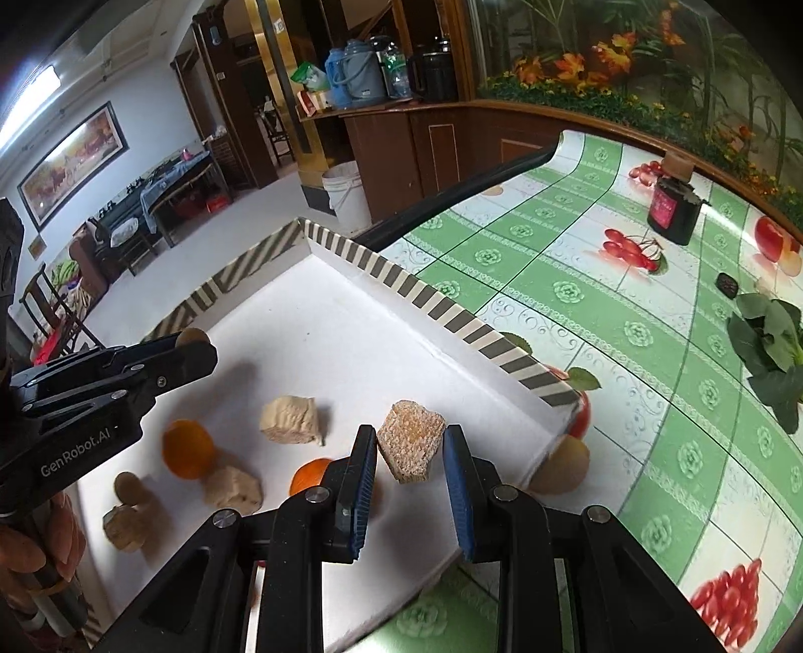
[request] Can you estimate how wide the tan cut fruit chunk at pixel [409, 441] actually is? Report lengths in inches.
[reply] 1.0
[request] Work out how far the tan cut fruit chunk at pixel [409, 441] is from the green checked cloth at pixel [627, 327]. Report lengths in inches.
[reply] 6.4
[request] In this picture, how far from the camera is the green checked cloth at pixel [627, 327]? Report lengths in inches.
[reply] 6.5
[request] What is the distance between the camera and the tan cut fruit chunk at pixel [409, 441]? Report lengths in inches.
[reply] 4.6
